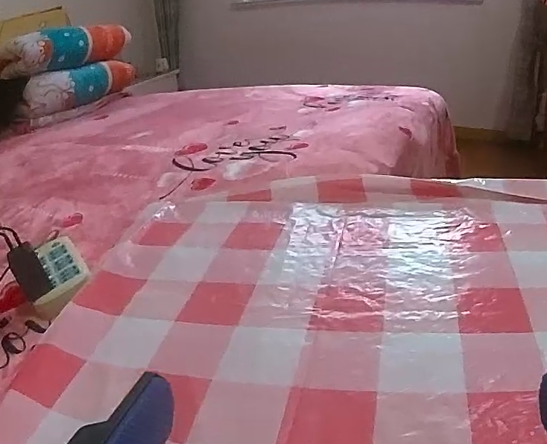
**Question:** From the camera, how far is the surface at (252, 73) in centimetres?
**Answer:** 284 centimetres.

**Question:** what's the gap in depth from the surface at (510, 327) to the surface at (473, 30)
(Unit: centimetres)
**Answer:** 190 centimetres.

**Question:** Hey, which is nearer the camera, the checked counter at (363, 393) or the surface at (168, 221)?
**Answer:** The checked counter at (363, 393).

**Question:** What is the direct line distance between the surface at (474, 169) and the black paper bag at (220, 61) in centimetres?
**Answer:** No black paper bag visible.

